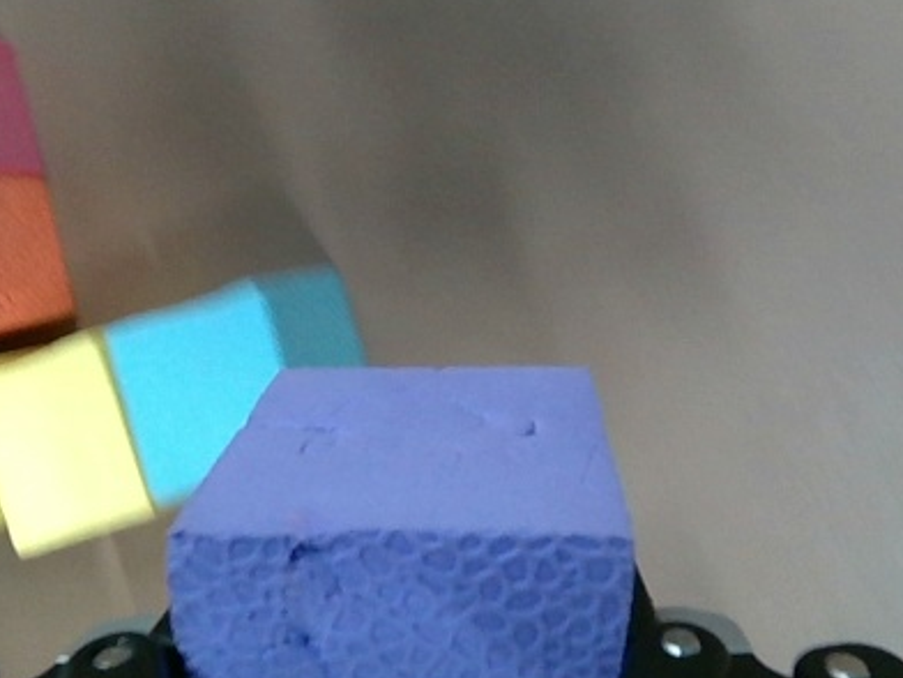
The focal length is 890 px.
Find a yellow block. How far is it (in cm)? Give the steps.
Position in the image: (47, 409)
Edges: (30, 353), (87, 538)
Size in the image = sqrt((87 - 30)^2 + (538 - 353)^2) = 194 px
True size ≈ 6.5 cm
Distance from the camera = focal length * true size / size in the image = 890 * 6.5 / 194 = 29.8 cm
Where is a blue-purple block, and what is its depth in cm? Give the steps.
Position in the image: (399, 561)
Edges: (171, 574), (632, 574)
Size in the image = 632 - 171 = 461 px
True size ≈ 5.8 cm
Distance from the camera = focal length * true size / size in the image = 890 * 5.8 / 461 = 11.2 cm
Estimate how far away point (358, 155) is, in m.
0.332
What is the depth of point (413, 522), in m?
0.112
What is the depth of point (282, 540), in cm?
11.1
